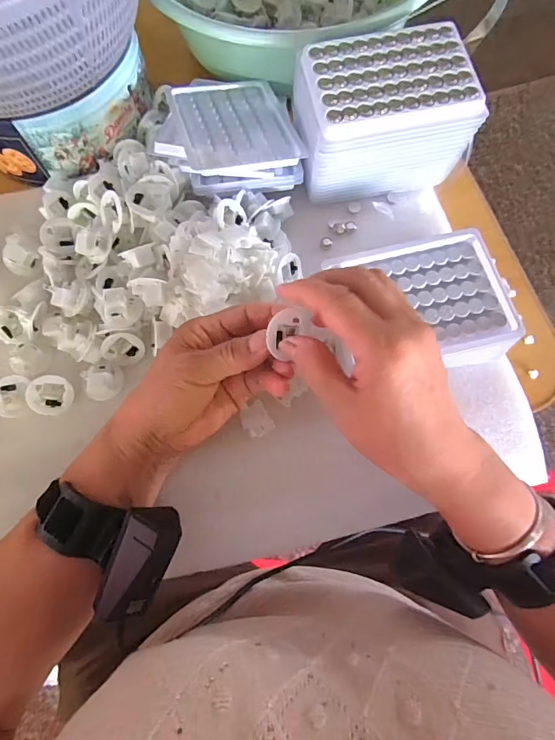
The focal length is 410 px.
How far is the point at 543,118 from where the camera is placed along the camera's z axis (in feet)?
4.479

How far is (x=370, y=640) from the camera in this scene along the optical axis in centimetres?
24.0

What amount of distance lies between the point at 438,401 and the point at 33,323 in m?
0.311

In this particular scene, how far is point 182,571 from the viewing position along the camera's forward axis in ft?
0.992

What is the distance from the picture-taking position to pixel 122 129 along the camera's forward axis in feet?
1.274

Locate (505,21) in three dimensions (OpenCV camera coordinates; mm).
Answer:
(901, -1376, 1601)

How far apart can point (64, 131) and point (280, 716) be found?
1.475ft

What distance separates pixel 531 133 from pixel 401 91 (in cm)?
143.8

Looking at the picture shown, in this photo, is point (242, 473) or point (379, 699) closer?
point (379, 699)

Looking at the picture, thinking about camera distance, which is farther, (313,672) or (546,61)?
(546,61)

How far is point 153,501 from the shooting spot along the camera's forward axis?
301 millimetres

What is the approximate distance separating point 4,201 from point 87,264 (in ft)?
0.407

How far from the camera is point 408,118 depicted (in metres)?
0.304

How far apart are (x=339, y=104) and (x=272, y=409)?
0.235 m

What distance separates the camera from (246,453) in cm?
31.7

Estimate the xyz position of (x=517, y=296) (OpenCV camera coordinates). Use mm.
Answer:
(212, -65, 359)

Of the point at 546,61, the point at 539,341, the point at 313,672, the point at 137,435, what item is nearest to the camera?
the point at 313,672

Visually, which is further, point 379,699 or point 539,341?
point 539,341

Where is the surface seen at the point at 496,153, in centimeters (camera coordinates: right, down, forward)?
(75.9, -74.8, 140.2)

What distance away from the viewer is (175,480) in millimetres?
305

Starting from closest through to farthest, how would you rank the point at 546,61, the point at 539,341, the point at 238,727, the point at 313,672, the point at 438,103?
the point at 238,727 → the point at 313,672 → the point at 438,103 → the point at 539,341 → the point at 546,61

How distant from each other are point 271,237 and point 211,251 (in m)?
0.059

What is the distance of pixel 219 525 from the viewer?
0.310 meters
